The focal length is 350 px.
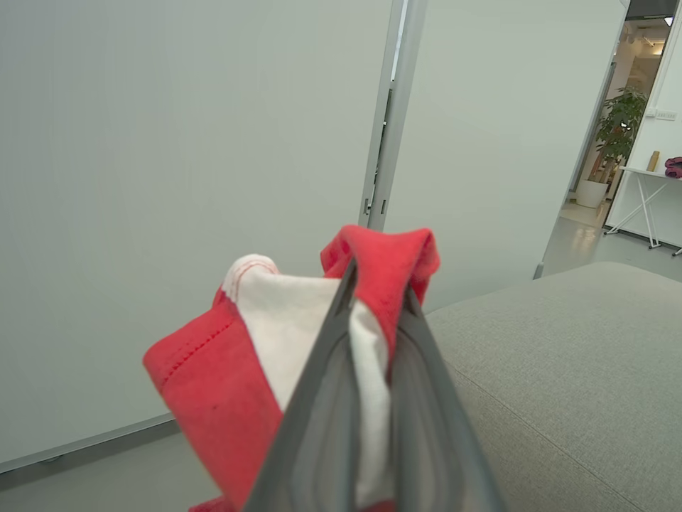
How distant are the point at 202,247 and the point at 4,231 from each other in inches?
9.75

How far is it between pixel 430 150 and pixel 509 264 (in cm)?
66.8

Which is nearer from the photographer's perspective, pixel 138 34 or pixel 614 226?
pixel 138 34

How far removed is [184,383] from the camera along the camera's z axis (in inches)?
4.38

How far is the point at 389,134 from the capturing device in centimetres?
75.9

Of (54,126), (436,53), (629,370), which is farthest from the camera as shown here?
(436,53)

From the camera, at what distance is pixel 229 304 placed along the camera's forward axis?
4.72 inches

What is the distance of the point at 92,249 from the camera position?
0.513 meters

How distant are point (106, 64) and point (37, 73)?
74 mm

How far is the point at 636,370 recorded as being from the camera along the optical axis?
51.2 cm

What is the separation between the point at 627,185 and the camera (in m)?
3.558

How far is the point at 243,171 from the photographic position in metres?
0.592

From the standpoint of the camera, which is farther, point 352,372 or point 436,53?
point 436,53

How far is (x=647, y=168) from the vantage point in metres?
3.415

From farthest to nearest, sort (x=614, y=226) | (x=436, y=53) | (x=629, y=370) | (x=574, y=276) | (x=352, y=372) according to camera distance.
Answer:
(x=614, y=226) > (x=574, y=276) > (x=436, y=53) > (x=629, y=370) > (x=352, y=372)

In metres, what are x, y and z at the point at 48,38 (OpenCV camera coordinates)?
(-0.335, -0.249, 0.392)

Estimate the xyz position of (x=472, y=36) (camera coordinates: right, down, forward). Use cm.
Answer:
(30.6, -51.3, 76.8)

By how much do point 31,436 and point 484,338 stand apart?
0.741 meters

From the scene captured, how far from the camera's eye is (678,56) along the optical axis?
10.055 feet

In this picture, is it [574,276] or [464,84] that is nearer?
[464,84]

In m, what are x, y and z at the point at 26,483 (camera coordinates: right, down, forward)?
(-0.533, 0.386, 0.598)

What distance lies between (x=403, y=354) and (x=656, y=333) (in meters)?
0.839

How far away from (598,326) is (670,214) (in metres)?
3.938
